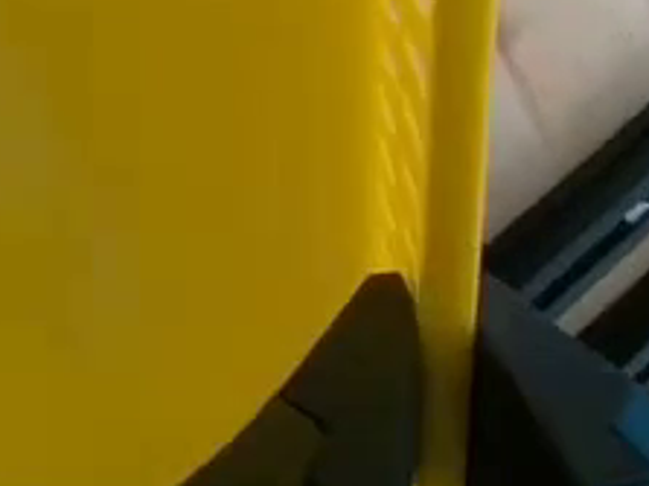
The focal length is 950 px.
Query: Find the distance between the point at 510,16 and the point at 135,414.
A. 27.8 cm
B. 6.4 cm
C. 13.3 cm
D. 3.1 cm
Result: C. 13.3 cm
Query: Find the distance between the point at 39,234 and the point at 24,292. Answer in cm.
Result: 1.4 cm.
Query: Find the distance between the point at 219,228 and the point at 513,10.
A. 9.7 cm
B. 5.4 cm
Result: A. 9.7 cm
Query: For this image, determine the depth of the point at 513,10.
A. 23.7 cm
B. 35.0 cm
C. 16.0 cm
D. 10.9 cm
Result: A. 23.7 cm
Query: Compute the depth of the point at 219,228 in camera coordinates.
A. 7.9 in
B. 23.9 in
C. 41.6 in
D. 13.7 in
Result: A. 7.9 in
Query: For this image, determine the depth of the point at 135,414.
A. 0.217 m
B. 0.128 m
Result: A. 0.217 m
